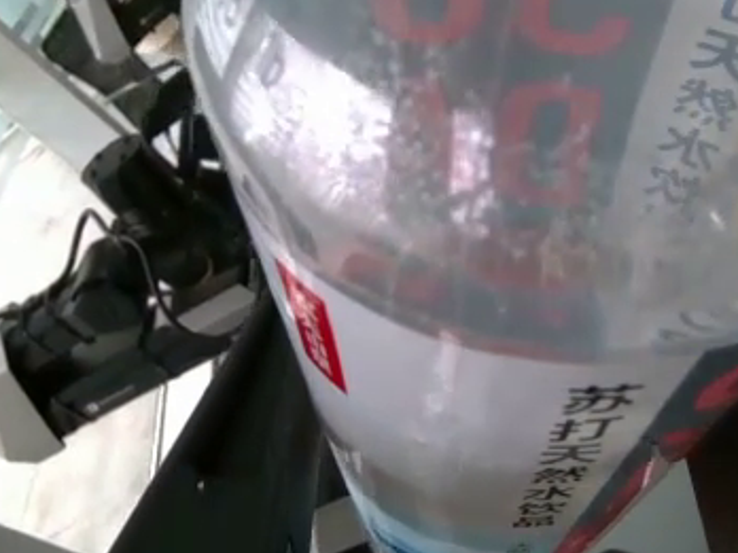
Input: The spot at <136, 193> — depth, in cm? A rough figure will do. Reply in plain English.
Output: Measured from the camera, the spot at <136, 193> is 54 centimetres away.
Input: Looking at this photo, what's the depth of the spot at <215, 229>, in cm? A rough figure will do. Reply in plain English.
Output: In camera coordinates, the spot at <215, 229> has a depth of 58 centimetres.
Input: Find the real distance, not the image one, between the spot at <215, 229> and the spot at <136, 193>. (Unit: cm) A rough figure will do. Reply in plain English.
Output: The vector from the spot at <215, 229> to the spot at <136, 193> has a length of 7 centimetres.
Input: How much distance separates the camera from the spot at <60, 354>, in cm? A rough figure will do. Reply in plain English.
Output: The distance from the camera to the spot at <60, 354> comes out to 63 centimetres.
